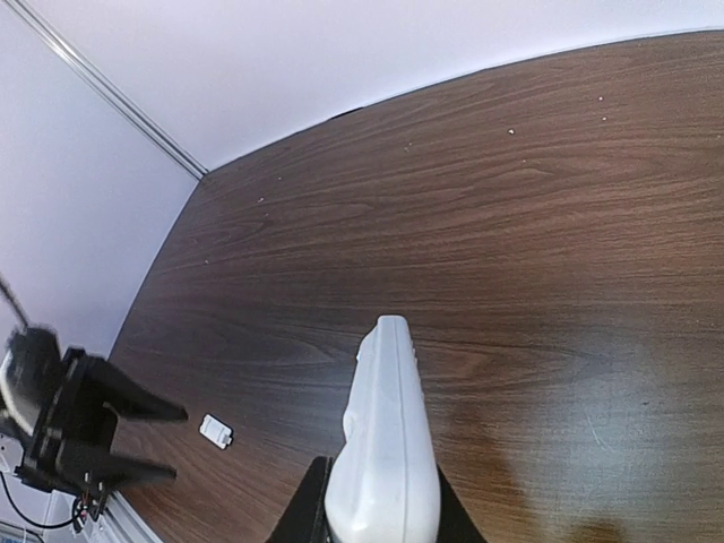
> The spot at pixel (399, 257) is it farther from camera than the spot at pixel (561, 337)?
Yep.
> the spot at pixel (494, 290) further than 140 mm from cam
Yep.
> How far is the spot at pixel (579, 507) from where the picture was taken? A rough figure will do.
180 mm.
